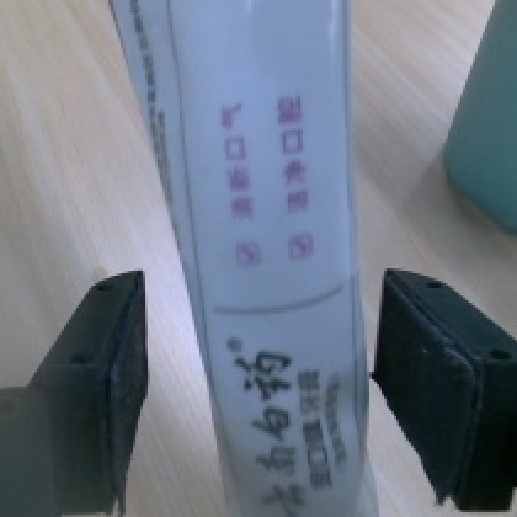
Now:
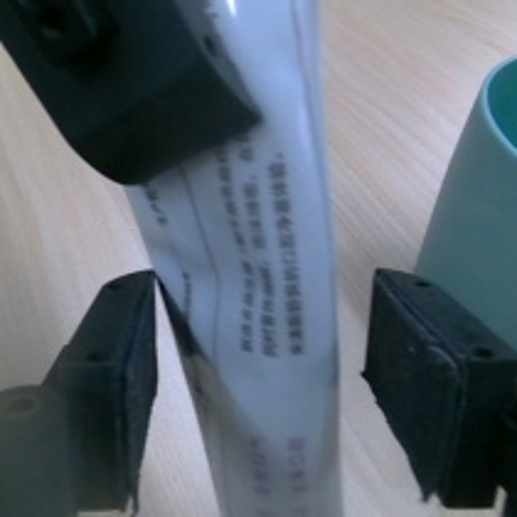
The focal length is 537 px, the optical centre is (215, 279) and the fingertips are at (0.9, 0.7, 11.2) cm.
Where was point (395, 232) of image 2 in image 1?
[423, 107]
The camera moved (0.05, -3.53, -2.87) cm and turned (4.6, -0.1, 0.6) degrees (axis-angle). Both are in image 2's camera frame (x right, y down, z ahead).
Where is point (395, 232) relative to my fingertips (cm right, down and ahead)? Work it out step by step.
In image 1: (423, 107)
Lens distortion: small
Without the rotation = (423, 107) rotated by (-4.6, 0.1, -0.6) degrees = (418, 151)
Disparity in y = 151 − 232 = -81 px
Pixels from centre = 151 − 279 = -128 px
Depth = (focal length × move down − pixels from centre × move ahead) ÷ disparity = (537 × (-3.53) − (-128) × (-2.87)) ÷ (-81) = (-1895.61 − 367.36) ÷ (-81) = -2262.97 ÷ (-81) = 27.9 cm
Right of the camera = (x − centre x) × depth ÷ focal length = (395 − 215) × 27.9 ÷ 537 = 9.4 cm
Down from the camera = (y − centre y) × depth ÷ focal length = (232 − 279) × 27.9 ÷ 537 = -2.4 cm
From the fingertips = (right, down, depth) − fingertips = (9.4, -2.4, 27.9) − (0.9, 0.7, 11.2) = (8.5, -3.1, 16.7) cm
Between the fingers? no
